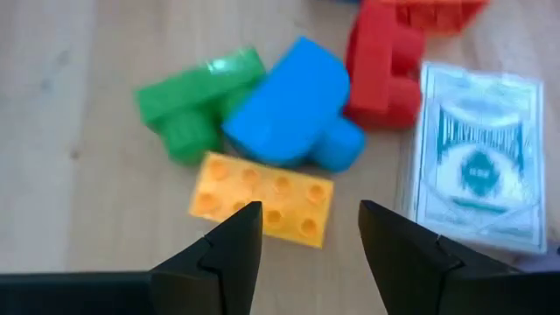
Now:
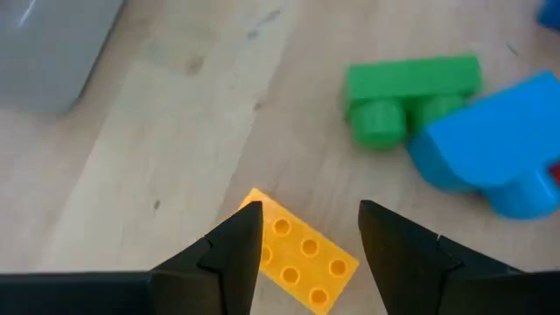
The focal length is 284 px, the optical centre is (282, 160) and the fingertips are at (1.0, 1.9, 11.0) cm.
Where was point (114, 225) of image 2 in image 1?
out of view
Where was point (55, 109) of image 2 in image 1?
out of view
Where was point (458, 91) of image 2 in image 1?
[240, 84]
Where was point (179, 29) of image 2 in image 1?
out of view
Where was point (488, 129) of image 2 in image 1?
[280, 104]
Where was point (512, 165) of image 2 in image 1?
[313, 124]
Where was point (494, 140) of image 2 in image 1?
[289, 110]
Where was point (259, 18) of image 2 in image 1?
[49, 65]
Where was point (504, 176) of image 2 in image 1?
[310, 137]
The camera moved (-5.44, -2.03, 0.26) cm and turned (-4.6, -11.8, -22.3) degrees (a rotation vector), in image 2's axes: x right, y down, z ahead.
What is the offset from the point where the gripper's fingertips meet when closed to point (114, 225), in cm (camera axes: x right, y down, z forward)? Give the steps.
In image 1: out of view, so can't triangulate
Depth by eye ≈ 16.4 cm
Right of the camera = (x - centre x) · depth / focal length = (114 - 282) · 16.4 / 284 = -9.7 cm
Down from the camera = (y - centre y) · depth / focal length = (225 - 160) · 16.4 / 284 = 3.8 cm
Offset = (right, down, depth) - fingertips = (-9.7, 3.8, 16.4) - (1.0, 1.9, 11.0) = (-10.7, 1.9, 5.4) cm
Would closing now pinch that exact spot? no
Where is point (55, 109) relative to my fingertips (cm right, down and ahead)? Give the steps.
In image 1: out of view, so can't triangulate
Depth by eye ≈ 18.0 cm
Right of the camera ≈ -14.6 cm
Down from the camera ≈ -3.2 cm
Offset = (right, down, depth) - fingertips = (-14.6, -3.2, 18.0) - (1.0, 1.9, 11.0) = (-15.6, -5.1, 7.0) cm
Would closing now pinch that exact spot? no
